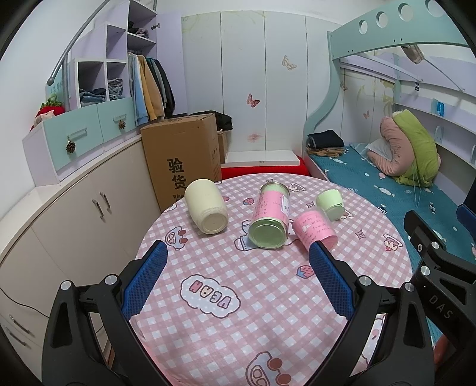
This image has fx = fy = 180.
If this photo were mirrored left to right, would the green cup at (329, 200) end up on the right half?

no

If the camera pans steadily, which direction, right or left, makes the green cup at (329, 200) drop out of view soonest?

left

